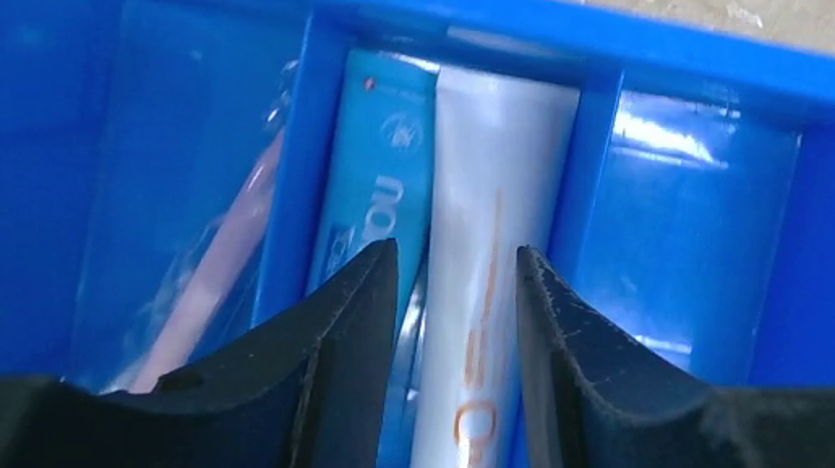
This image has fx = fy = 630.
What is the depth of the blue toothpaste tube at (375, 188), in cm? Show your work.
Physical size ~ 3.3 cm
Edges: (329, 181), (429, 198)
Size in pixels = sqrt((429 - 329)**2 + (198 - 181)**2) = 101 px
Distance = focal length * physical size / size in pixels = 630 * 3.3 / 101 = 20.6 cm
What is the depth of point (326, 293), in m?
0.11
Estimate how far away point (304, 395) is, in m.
0.07
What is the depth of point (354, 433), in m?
0.10
